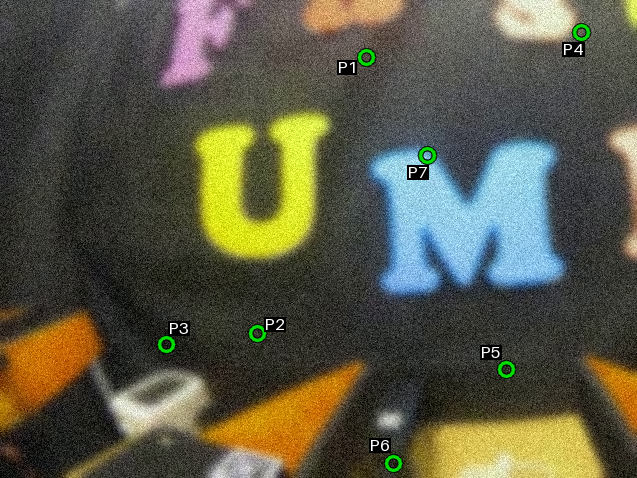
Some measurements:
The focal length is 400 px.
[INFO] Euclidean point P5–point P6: 35.4 centimeters
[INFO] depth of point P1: 70.4 centimeters
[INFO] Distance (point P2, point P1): 68.1 centimeters
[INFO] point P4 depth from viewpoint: 53.8 centimeters
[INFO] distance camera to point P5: 65.4 centimeters
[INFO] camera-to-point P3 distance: 87.5 centimeters
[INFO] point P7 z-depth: 66.8 centimeters
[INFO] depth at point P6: 43.1 centimeters
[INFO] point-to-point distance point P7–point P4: 43.3 centimeters
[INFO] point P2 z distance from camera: 83.1 centimeters
